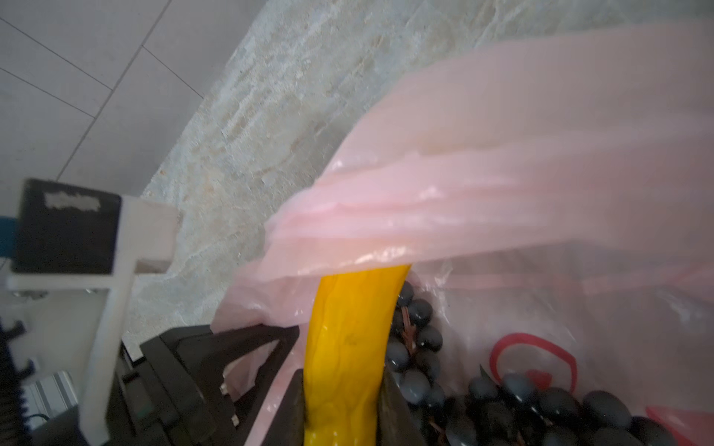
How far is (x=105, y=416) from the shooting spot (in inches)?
3.69

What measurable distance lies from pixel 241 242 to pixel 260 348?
0.132 meters

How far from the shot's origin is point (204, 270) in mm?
274

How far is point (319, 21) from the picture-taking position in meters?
0.276

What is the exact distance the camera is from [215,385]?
0.126 metres

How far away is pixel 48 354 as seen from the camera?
9.2cm

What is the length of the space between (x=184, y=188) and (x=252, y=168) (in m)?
0.095

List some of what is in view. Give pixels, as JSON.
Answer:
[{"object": "banana", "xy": [351, 328]}]

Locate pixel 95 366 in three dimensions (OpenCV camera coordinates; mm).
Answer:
(-95, 45, 95)

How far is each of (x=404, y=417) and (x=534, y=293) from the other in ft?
0.533

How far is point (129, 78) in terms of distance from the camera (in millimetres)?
318

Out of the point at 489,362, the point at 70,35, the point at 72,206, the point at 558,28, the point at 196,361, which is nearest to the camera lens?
the point at 72,206

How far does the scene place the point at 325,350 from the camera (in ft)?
0.240

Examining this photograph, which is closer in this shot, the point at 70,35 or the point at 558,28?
the point at 558,28

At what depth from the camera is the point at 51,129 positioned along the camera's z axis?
0.290 metres

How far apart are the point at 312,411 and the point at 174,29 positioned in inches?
17.65

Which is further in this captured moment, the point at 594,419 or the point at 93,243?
the point at 594,419

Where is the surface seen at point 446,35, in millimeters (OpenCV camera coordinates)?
(93, -174, 229)
